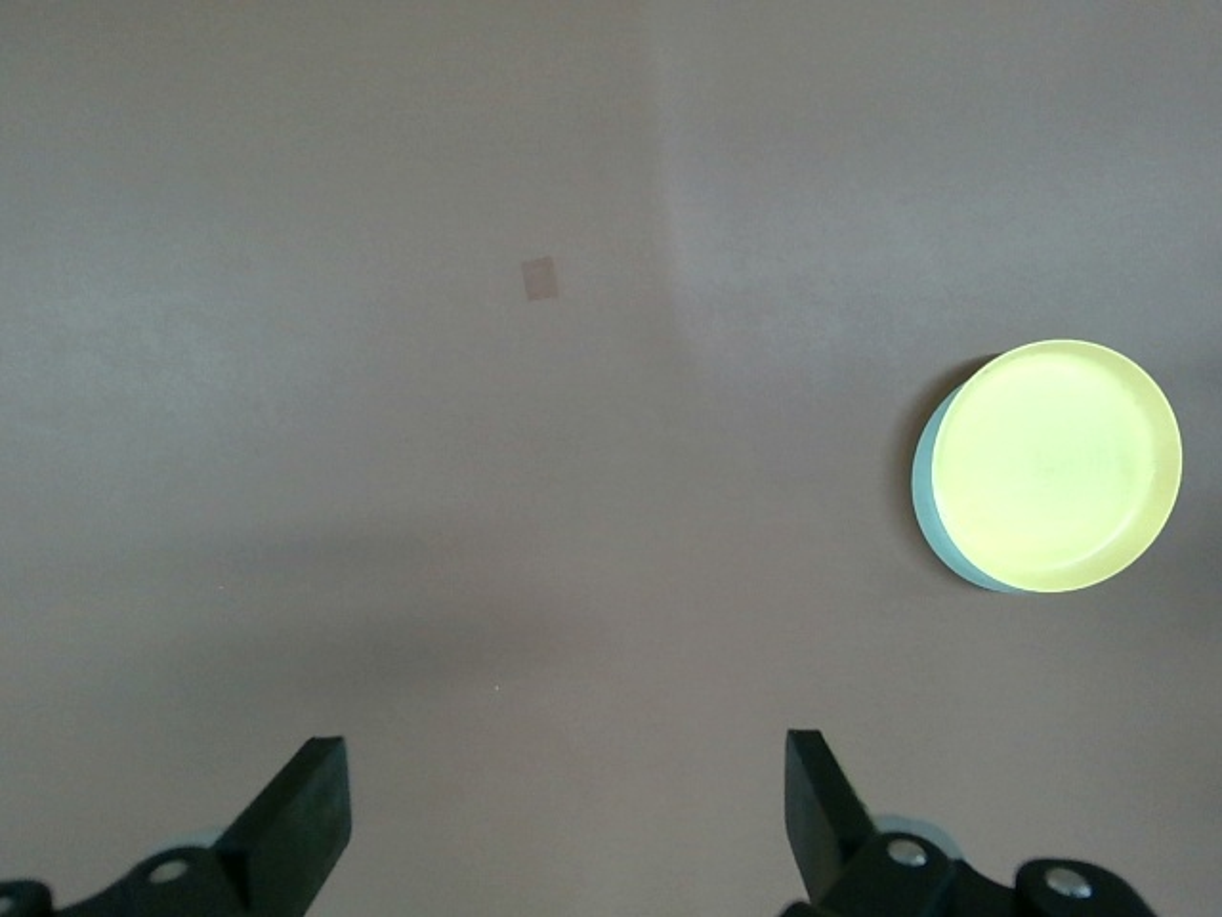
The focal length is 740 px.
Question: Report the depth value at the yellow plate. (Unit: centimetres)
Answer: Depth: 56.0 centimetres.

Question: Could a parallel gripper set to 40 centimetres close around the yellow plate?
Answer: Yes

